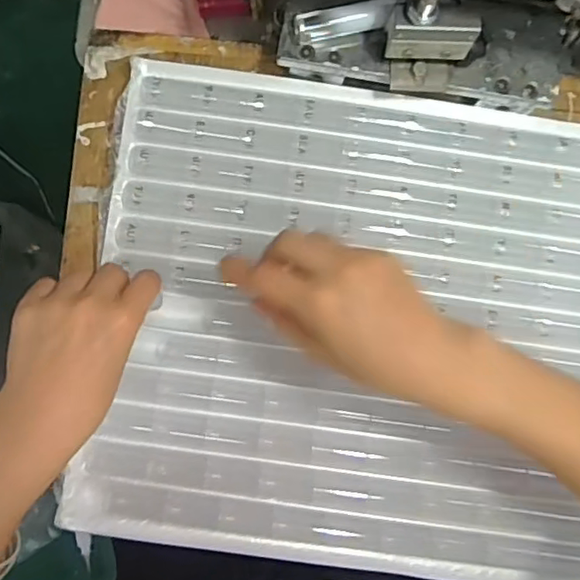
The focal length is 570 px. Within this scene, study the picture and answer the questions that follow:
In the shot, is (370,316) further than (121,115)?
No

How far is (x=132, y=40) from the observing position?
1.396 feet

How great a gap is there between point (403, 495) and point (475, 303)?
145mm

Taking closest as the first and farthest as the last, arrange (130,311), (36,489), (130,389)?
(36,489)
(130,311)
(130,389)

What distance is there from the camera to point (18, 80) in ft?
3.43

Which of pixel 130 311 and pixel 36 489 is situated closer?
pixel 36 489

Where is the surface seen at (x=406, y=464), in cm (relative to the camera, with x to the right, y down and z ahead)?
(8.1, 12.2, 41.2)

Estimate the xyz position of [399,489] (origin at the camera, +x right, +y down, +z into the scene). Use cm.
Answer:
(7.6, 13.9, 41.2)

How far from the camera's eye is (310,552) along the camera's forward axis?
406mm

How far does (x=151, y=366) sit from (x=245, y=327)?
0.07 m

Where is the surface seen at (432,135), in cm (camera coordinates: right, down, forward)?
(10.4, -11.5, 42.3)

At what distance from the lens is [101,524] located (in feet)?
1.31

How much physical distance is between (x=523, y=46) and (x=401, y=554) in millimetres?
368

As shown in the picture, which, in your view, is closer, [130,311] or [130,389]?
[130,311]

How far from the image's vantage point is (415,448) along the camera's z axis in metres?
0.41

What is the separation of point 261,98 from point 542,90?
0.652 ft

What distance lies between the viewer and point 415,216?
1.355ft

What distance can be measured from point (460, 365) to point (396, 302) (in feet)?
0.15

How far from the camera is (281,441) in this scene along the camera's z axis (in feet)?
1.33

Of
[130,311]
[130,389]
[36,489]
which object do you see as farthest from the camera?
[130,389]

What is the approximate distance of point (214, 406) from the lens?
40.6cm

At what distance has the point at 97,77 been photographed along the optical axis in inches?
16.68

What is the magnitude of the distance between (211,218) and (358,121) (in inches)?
5.10
